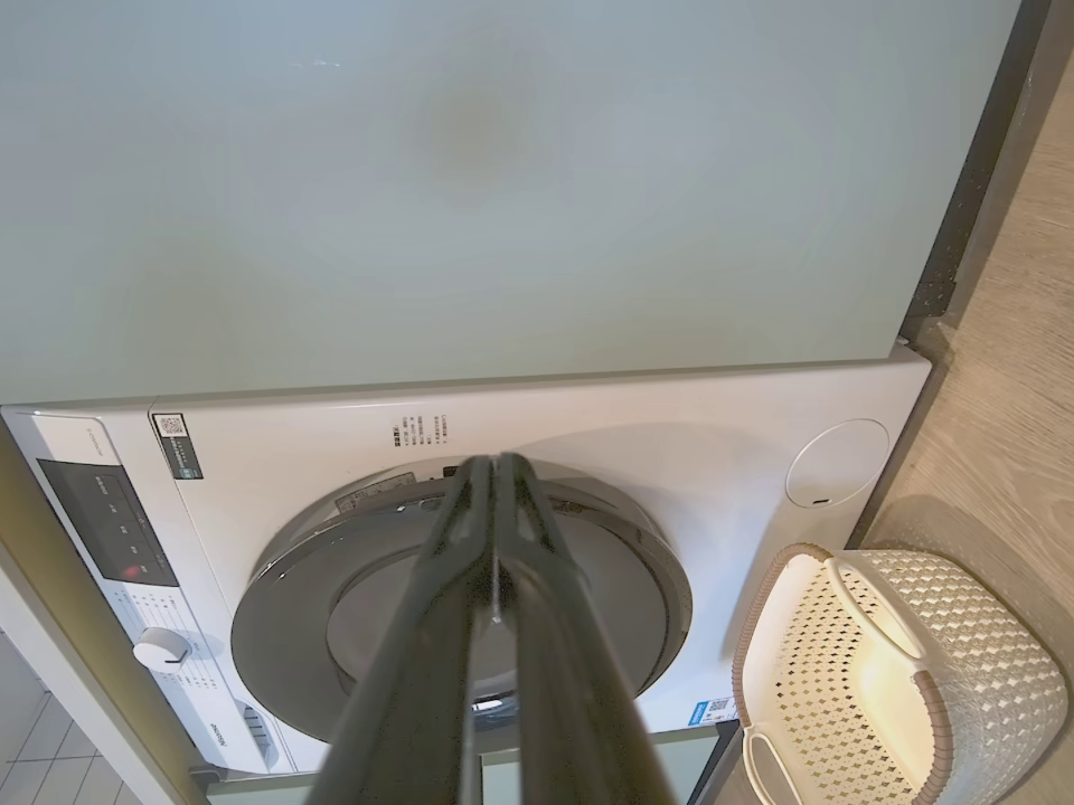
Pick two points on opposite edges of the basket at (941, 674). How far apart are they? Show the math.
True size ≈ 30.8 cm
Opposite edges: (733, 674), (1061, 674)
Size in the image = 1061 - 733 = 328 px
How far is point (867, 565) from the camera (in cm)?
46.4
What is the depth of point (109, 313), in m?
0.371
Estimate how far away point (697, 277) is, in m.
0.411
